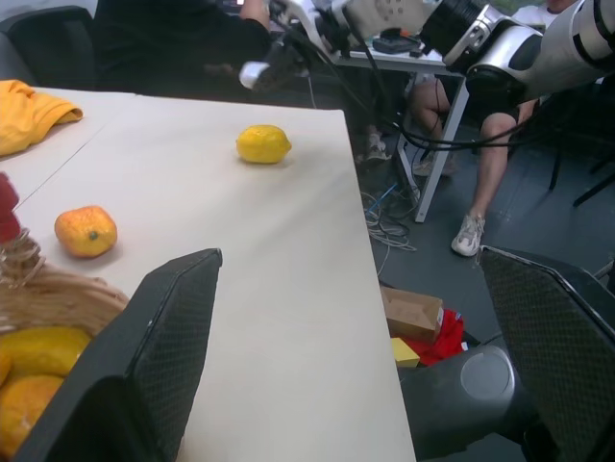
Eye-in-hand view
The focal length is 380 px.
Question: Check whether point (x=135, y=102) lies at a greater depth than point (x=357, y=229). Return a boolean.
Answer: True

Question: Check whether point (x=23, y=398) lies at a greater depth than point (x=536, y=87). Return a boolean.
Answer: False

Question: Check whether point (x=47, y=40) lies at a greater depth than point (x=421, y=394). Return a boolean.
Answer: True

